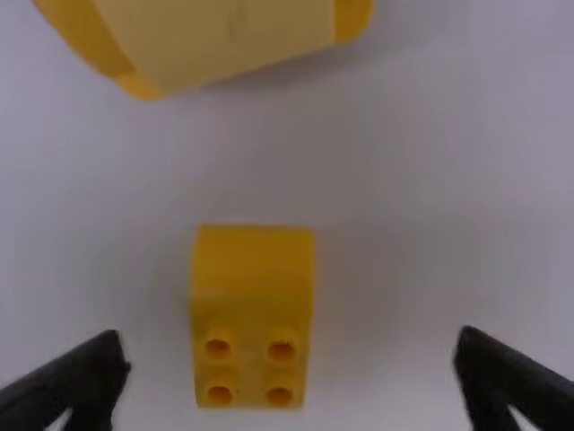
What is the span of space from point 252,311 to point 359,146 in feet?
0.161

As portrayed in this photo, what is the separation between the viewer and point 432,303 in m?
0.112

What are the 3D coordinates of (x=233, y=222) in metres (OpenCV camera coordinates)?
(-0.015, 0.001, 0.099)

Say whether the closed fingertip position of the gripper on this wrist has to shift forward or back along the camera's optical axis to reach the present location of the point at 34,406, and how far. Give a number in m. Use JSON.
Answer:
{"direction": "back", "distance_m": 0.031}

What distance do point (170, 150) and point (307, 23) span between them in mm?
50

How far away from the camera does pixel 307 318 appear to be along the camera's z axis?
8.5cm

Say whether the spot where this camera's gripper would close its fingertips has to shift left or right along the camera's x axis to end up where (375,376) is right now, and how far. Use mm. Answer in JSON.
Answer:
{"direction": "right", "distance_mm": 30}

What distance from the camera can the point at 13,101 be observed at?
0.280ft

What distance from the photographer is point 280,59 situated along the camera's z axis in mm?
63

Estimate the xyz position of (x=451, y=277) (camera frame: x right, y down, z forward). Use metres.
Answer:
(0.050, 0.018, 0.108)

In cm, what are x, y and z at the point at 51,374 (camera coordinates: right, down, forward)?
(-4.7, 3.1, 6.9)

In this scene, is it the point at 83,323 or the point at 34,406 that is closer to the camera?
the point at 34,406

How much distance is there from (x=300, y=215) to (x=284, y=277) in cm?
2.2

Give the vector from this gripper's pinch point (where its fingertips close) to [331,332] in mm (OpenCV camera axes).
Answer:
(14, 2, 21)

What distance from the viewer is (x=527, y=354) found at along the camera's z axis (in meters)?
0.121

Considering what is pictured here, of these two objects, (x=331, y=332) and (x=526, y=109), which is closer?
(x=526, y=109)

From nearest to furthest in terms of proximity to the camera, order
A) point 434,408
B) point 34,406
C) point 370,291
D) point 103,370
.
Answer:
point 34,406 → point 103,370 → point 370,291 → point 434,408

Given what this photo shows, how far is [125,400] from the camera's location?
12.7 centimetres

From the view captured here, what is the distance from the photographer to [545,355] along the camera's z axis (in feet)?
0.398

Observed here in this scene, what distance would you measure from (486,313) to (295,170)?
7.9 cm

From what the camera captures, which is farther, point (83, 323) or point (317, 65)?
point (83, 323)

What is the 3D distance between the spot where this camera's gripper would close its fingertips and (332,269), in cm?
2.6

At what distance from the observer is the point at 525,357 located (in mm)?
73

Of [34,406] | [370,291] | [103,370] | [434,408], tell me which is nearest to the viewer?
[34,406]

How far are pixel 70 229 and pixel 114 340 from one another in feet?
0.112

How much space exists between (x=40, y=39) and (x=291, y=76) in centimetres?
5.8

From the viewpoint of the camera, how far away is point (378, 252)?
0.104 metres
